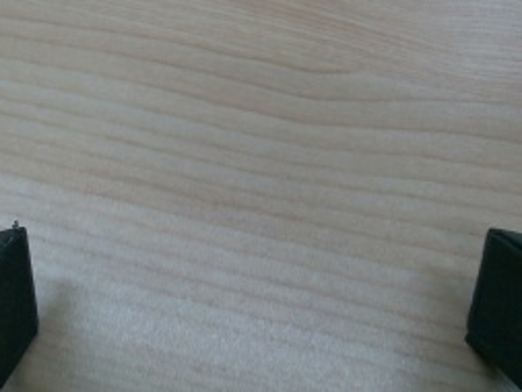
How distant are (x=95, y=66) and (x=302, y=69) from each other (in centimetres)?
6.0

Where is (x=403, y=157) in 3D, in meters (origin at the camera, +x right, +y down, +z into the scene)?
(0.037, -0.010, 0.124)

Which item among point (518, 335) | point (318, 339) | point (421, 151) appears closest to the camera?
point (518, 335)

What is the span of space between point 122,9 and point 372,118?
0.08m

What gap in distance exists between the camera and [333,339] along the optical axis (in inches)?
4.04

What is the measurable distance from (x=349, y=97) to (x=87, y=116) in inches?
2.86

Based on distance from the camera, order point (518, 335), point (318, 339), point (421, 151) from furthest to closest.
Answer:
point (421, 151), point (318, 339), point (518, 335)

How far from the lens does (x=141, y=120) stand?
119mm

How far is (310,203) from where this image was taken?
116mm

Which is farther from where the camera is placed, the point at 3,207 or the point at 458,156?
the point at 458,156

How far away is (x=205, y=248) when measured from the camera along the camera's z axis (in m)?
0.11

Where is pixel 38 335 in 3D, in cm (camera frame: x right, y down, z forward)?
(-5.1, 3.2, 9.6)

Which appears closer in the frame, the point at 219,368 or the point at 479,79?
the point at 219,368

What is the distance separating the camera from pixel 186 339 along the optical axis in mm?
99

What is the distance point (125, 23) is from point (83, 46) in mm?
15

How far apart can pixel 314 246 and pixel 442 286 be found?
0.03 meters

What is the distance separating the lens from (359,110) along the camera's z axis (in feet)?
0.42

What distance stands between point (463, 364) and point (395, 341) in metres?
0.01

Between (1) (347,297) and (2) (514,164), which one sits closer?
(1) (347,297)

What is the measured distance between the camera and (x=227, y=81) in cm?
12.9

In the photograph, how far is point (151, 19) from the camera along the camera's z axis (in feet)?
0.45

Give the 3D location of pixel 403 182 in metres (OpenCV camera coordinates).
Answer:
(0.036, -0.003, 0.121)

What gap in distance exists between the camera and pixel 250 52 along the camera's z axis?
0.14 m
